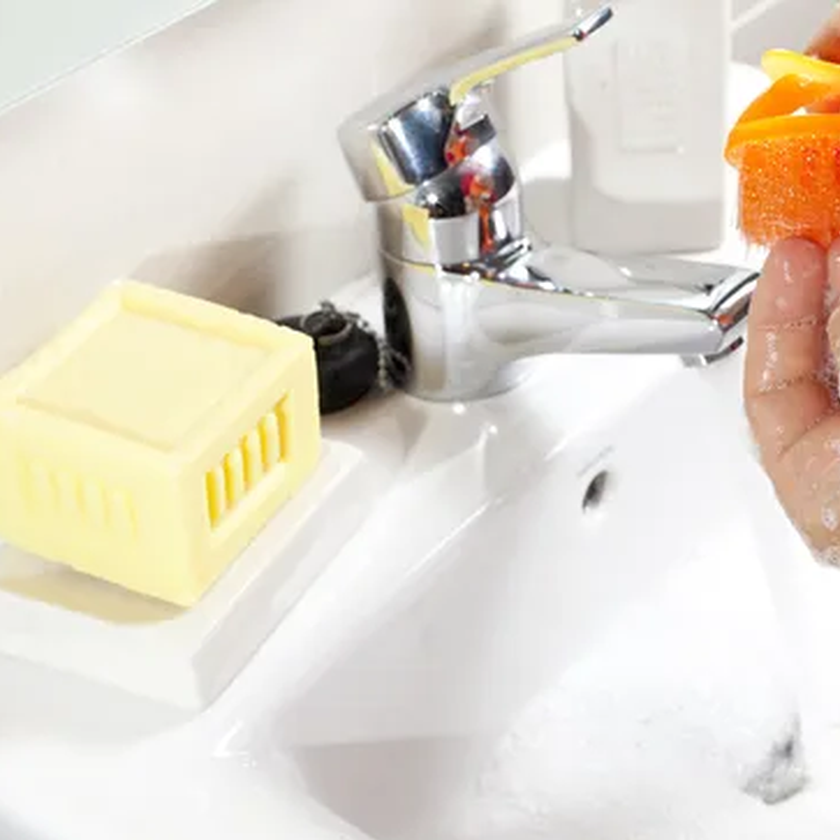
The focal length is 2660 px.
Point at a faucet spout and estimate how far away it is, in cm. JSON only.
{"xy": [554, 315], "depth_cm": 79.5}
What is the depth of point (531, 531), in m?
0.811
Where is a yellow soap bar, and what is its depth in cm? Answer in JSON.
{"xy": [151, 440], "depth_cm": 70.0}
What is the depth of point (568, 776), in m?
0.812
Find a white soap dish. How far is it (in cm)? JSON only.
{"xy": [167, 630], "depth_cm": 71.0}
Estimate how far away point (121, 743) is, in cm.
70.2
